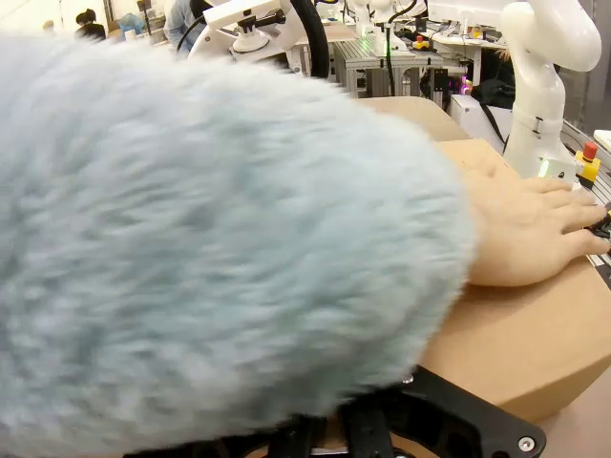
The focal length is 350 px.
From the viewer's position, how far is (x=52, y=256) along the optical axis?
63 mm

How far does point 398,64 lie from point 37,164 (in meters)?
2.065

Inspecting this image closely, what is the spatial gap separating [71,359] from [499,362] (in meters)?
0.173

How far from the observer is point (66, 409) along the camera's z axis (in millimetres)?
64

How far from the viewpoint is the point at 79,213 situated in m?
0.066

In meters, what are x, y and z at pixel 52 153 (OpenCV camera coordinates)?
(-0.059, -0.019, 0.064)

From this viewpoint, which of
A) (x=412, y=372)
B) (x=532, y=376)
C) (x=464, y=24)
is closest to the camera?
(x=412, y=372)

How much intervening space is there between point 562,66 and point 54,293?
707 mm

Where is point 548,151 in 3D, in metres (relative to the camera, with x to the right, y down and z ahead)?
(0.487, -0.164, 0.556)

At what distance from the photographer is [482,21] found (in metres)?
1.577

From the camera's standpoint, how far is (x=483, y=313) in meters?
0.166

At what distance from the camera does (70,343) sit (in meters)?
0.064

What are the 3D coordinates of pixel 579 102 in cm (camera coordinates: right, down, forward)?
(267.5, -127.4, 242.3)

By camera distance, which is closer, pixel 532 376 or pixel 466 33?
pixel 532 376

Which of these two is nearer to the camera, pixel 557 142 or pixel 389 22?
pixel 557 142

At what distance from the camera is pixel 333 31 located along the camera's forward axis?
1.827m

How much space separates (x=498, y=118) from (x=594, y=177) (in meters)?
1.314

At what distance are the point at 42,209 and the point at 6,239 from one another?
0.045ft

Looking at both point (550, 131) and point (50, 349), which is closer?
point (50, 349)

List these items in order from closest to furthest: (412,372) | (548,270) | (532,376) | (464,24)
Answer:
(412,372), (532,376), (548,270), (464,24)

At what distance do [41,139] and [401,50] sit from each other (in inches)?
84.17

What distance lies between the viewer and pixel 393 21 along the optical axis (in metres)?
2.034

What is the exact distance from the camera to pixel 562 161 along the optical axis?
571mm
